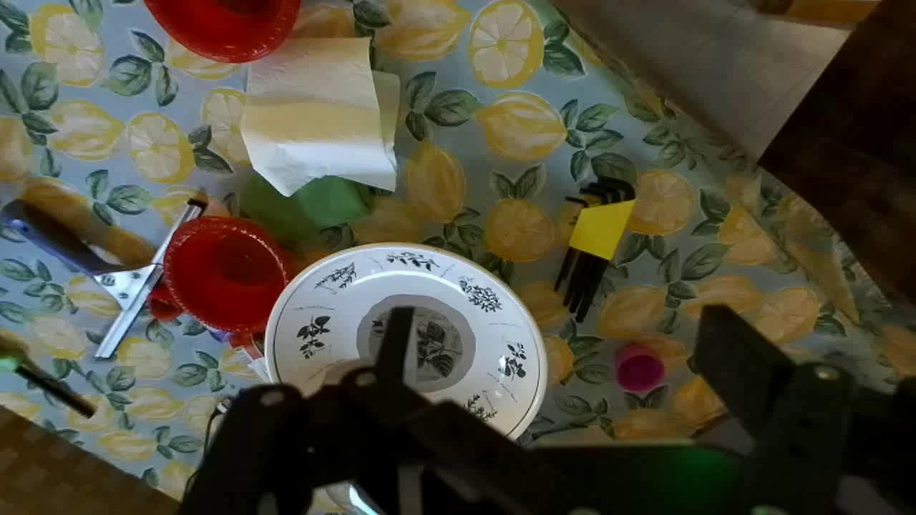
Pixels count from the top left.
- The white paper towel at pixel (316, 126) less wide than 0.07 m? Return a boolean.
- False
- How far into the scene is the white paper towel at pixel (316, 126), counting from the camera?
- 495 mm.
